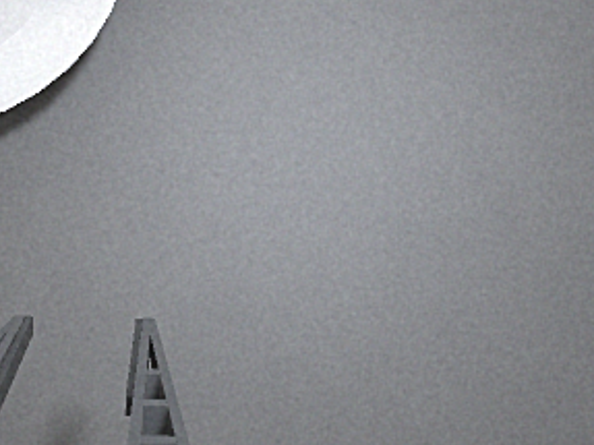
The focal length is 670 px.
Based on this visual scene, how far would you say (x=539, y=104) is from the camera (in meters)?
0.283

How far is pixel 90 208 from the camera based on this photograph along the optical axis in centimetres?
24.3

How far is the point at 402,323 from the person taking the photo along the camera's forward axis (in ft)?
0.852

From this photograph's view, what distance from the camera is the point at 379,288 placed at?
260 mm

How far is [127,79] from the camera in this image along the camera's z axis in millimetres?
252

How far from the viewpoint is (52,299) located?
236 mm
